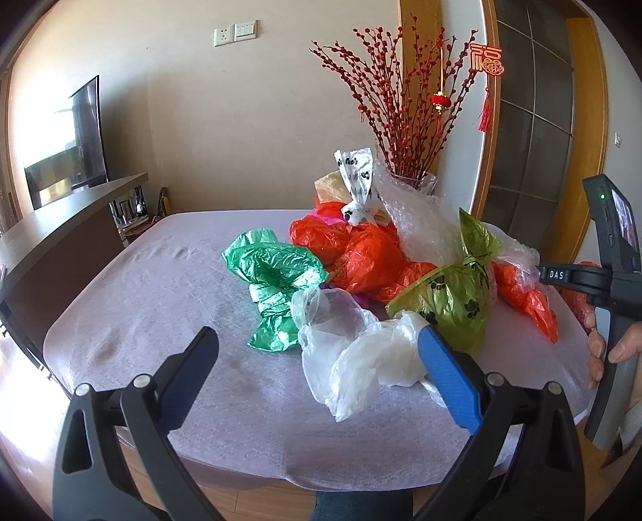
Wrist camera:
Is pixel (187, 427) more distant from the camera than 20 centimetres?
no
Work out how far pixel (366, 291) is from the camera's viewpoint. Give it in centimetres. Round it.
20 centimetres
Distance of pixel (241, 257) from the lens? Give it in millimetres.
228 millimetres
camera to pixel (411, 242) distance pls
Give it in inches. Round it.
9 inches
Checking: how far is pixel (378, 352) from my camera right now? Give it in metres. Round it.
0.14 metres
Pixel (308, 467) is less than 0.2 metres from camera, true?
yes
